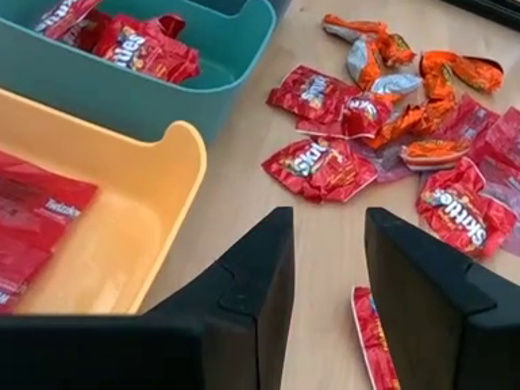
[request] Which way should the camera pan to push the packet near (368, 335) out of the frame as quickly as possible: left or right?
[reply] left
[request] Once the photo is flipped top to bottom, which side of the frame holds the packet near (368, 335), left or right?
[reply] right
